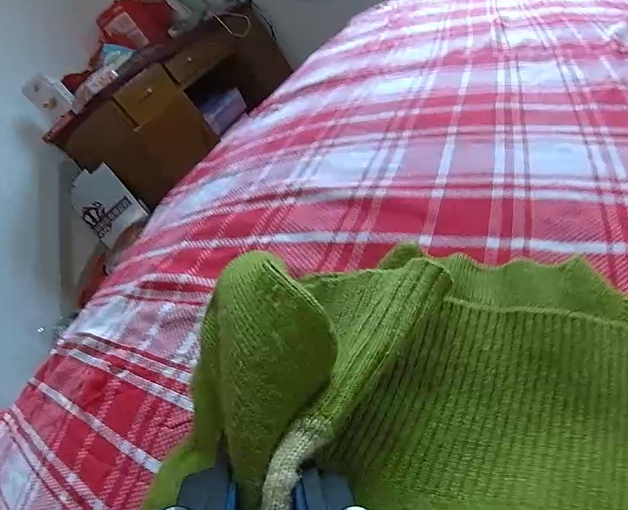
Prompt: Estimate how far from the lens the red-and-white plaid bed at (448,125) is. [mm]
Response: Looks like 277mm.

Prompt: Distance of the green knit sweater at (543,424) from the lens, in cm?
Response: Somewhere near 10.6cm.

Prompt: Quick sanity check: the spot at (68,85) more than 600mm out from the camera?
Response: Yes.

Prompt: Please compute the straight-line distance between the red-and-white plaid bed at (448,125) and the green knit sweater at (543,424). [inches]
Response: approx 9.1in

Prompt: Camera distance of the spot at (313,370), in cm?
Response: About 10.2cm.

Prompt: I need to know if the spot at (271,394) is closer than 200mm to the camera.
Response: Yes.

